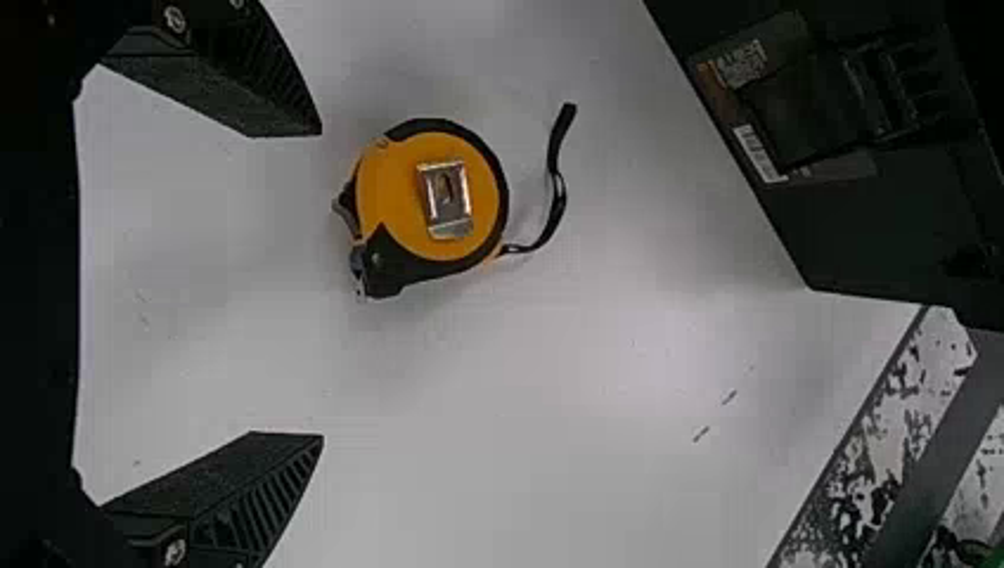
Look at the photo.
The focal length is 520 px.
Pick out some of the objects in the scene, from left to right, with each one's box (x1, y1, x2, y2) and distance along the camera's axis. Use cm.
1. yellow tape measure: [334, 104, 578, 298]; 22.9 cm
2. black electronic device: [646, 0, 1004, 331]; 26.7 cm

